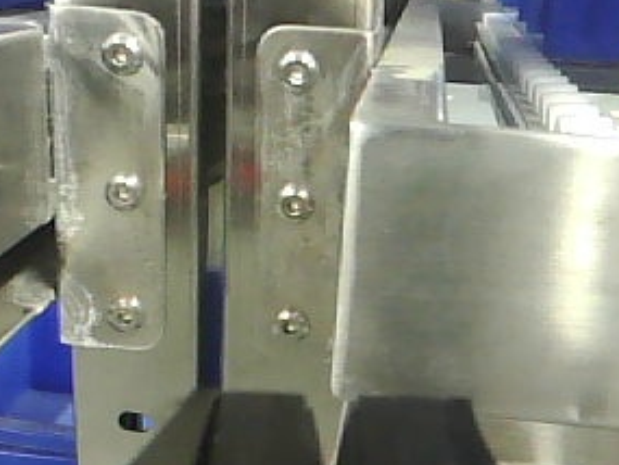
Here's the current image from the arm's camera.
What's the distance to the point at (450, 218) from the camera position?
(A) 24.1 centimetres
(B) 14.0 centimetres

(A) 24.1 centimetres

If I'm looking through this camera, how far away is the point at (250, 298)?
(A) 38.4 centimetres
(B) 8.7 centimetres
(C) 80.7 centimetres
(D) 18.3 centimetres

(A) 38.4 centimetres

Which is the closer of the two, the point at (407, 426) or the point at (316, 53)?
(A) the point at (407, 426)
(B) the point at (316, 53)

(A) the point at (407, 426)

